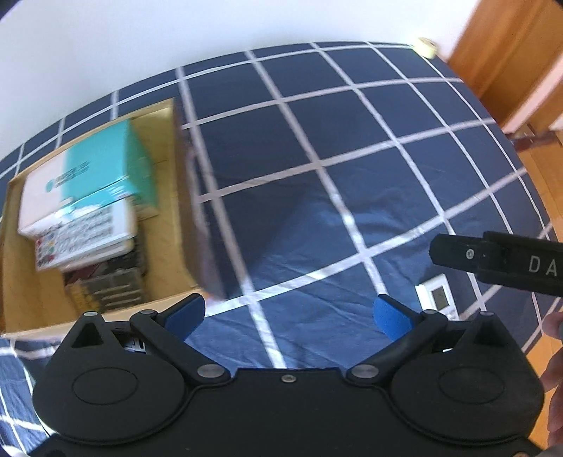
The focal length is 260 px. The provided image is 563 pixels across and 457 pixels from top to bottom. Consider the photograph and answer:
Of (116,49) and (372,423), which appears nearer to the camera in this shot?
(372,423)

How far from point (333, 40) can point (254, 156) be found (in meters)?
0.396

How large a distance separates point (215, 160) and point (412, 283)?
0.335m

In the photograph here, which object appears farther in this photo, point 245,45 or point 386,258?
point 245,45

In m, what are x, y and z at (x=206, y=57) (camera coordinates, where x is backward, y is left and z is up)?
(-0.449, 0.173, 0.389)

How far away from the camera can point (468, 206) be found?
1.237 ft

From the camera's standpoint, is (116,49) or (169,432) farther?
(116,49)

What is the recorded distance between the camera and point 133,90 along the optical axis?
420 millimetres

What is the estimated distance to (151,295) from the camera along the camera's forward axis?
29.7 cm

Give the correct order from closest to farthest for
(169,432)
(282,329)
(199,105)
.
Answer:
(169,432)
(282,329)
(199,105)

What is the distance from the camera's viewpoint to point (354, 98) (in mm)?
424

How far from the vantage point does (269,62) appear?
44.6 centimetres

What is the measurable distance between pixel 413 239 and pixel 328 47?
1.507 ft

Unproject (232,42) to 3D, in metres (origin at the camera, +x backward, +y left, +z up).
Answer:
(-0.437, 0.115, 0.416)

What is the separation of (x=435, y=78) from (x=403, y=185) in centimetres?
36.8

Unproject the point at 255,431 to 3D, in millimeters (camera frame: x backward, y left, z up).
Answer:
(-42, 6, -39)

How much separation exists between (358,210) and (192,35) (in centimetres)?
47.2

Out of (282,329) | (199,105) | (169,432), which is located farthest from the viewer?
(199,105)

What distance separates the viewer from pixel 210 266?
0.998 feet

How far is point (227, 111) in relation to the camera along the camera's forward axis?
0.401 m

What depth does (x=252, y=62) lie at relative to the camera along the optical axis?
1.465ft

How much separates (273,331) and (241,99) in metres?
0.377

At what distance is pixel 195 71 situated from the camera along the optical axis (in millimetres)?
436
